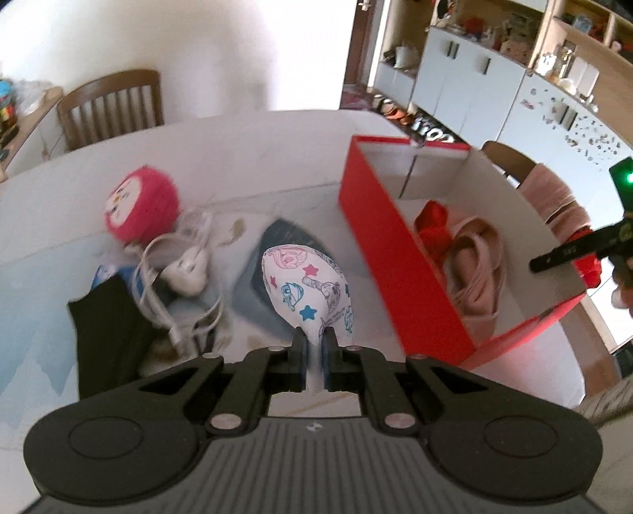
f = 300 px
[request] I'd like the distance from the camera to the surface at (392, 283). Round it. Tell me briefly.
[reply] The camera is separated from the surface at (392, 283) by 12 inches.
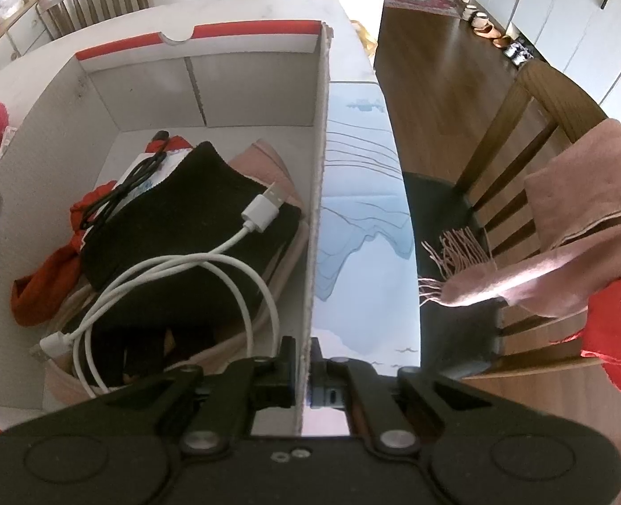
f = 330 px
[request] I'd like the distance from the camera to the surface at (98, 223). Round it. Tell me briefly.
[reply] The camera is separated from the surface at (98, 223) by 8 inches.
